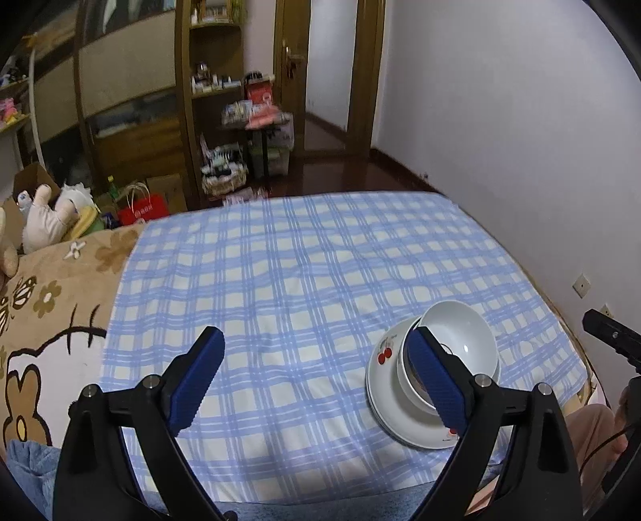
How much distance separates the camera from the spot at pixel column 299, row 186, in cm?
164.4cm.

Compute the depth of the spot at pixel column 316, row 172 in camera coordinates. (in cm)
185.6cm.

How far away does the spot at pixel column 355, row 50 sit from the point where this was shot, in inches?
57.9in.

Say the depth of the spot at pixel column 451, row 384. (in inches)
2.6in.

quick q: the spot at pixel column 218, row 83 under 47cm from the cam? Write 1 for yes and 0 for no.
0

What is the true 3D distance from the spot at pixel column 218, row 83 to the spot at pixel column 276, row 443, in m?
1.651m.

